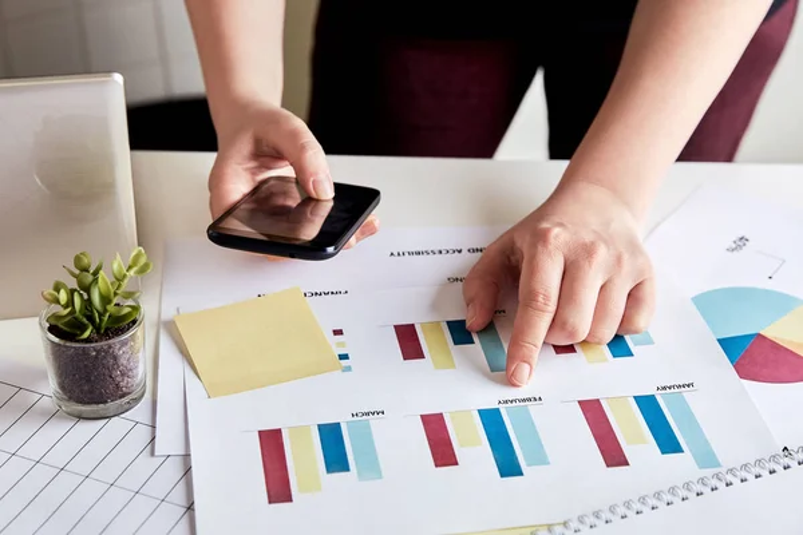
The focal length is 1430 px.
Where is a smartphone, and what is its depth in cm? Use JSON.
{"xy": [293, 220], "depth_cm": 80.2}
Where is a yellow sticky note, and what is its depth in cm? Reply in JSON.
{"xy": [256, 343], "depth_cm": 76.1}
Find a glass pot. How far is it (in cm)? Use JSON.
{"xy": [95, 369], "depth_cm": 70.4}
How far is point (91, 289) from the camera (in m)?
0.69
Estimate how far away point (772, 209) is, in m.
0.91
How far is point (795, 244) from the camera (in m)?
0.87
